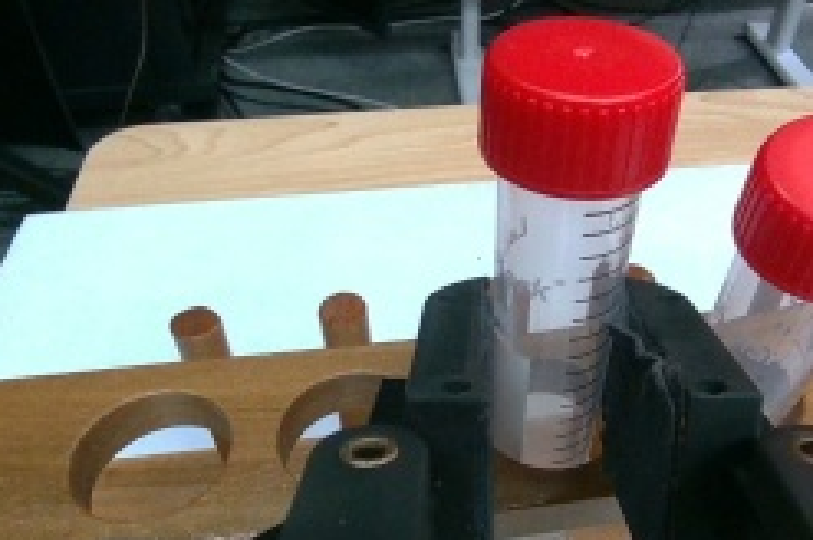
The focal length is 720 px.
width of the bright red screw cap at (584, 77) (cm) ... 1.8
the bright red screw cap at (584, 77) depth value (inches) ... 2.5
